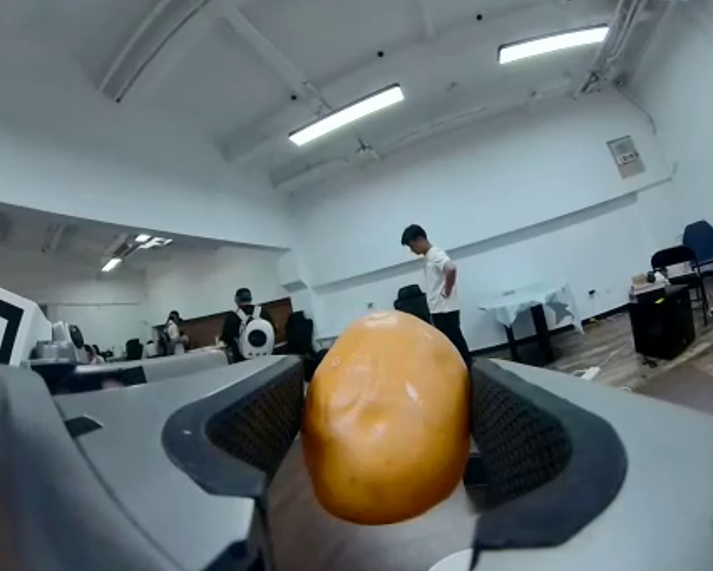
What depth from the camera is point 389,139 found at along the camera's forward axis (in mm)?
3287

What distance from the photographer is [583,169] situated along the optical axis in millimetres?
2429

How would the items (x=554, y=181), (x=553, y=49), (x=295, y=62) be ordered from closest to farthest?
(x=553, y=49)
(x=295, y=62)
(x=554, y=181)

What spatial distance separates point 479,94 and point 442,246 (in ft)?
7.39

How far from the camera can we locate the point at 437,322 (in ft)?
7.66

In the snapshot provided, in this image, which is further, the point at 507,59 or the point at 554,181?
the point at 554,181

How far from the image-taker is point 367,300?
156.73 inches

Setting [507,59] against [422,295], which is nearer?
[507,59]

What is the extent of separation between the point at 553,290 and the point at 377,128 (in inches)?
121.30

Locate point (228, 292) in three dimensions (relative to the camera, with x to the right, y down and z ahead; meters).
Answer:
(-2.722, 0.203, 5.241)

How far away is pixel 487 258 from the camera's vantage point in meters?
3.19

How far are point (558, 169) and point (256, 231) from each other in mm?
4384

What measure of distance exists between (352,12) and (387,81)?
971 millimetres

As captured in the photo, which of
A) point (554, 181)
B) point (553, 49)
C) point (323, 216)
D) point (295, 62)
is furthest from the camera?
point (323, 216)

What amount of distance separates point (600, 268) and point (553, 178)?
1.41 meters

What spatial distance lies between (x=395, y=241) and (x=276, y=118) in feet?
7.84

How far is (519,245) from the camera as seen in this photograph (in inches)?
117.69

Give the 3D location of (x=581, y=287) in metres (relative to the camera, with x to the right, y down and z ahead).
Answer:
(2.974, 0.150, 2.680)

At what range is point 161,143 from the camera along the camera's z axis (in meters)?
2.25

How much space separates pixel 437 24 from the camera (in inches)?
64.57

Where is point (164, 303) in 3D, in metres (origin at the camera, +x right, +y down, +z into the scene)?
(-5.424, 0.704, 6.510)

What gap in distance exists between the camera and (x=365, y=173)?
12.406 ft

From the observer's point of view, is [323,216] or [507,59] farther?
[323,216]
